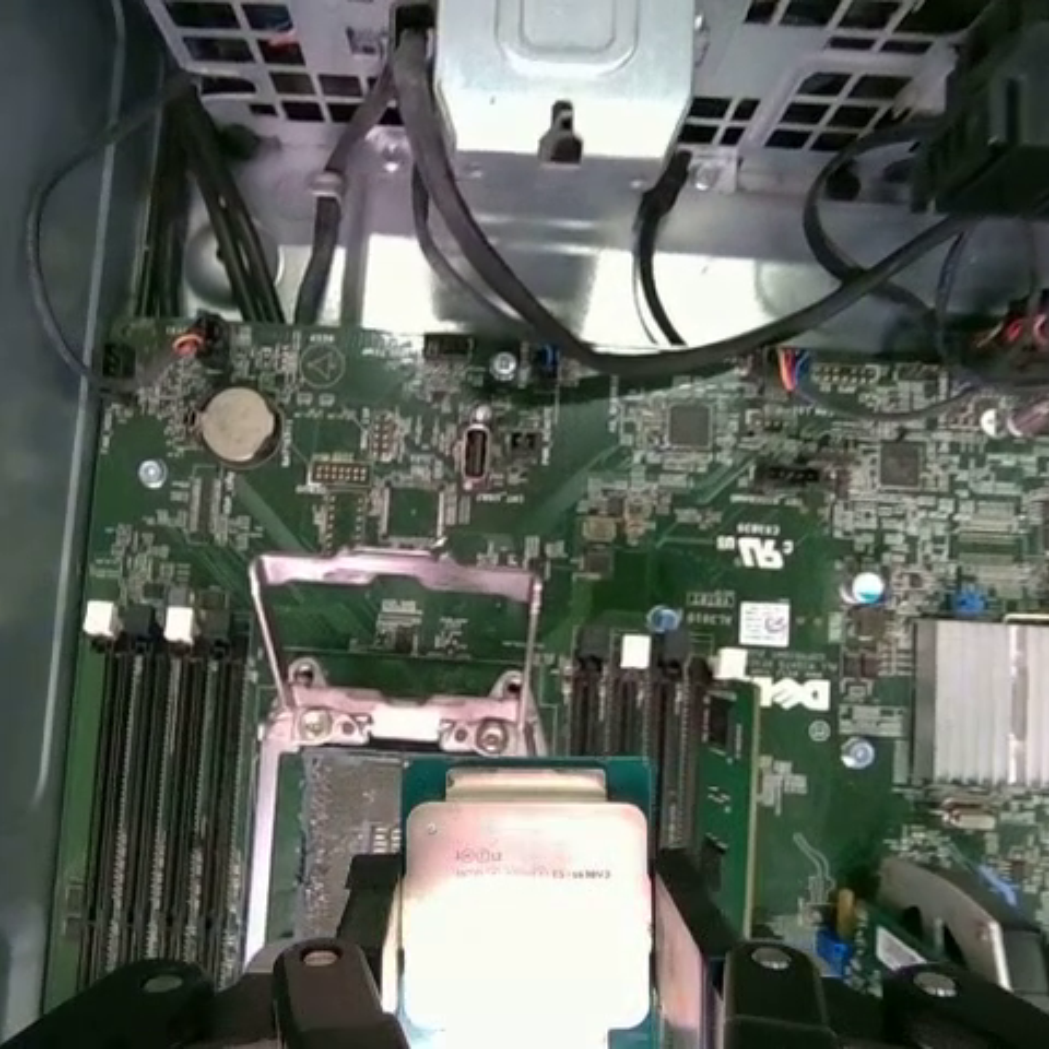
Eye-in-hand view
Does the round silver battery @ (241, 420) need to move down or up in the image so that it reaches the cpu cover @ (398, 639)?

down

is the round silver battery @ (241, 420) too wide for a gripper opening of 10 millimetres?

yes

